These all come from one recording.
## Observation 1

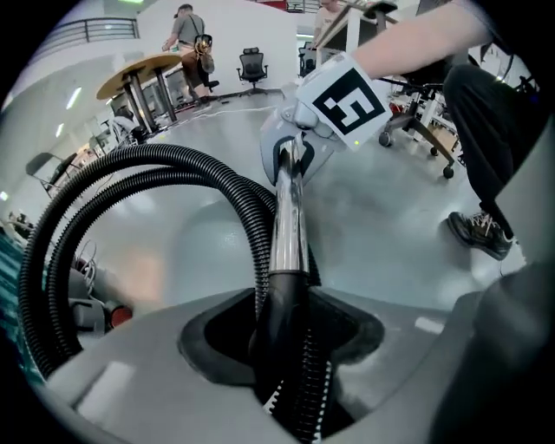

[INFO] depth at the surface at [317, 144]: 16.8 centimeters
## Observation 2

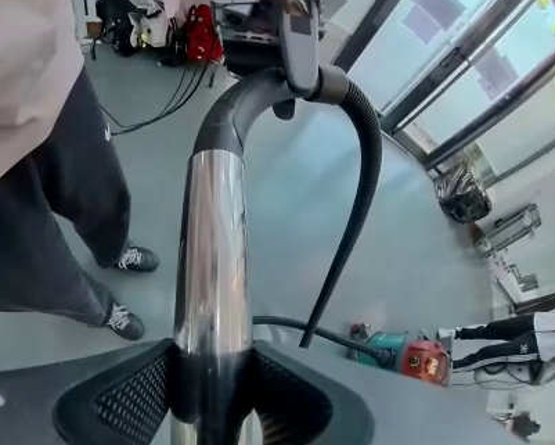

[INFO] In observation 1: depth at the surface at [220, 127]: 55.9 centimeters
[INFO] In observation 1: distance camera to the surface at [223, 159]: 33.5 centimeters
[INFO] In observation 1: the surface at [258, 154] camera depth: 35.0 centimeters
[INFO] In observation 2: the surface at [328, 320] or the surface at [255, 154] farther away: the surface at [255, 154]
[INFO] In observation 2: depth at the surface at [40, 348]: 37.7 centimeters
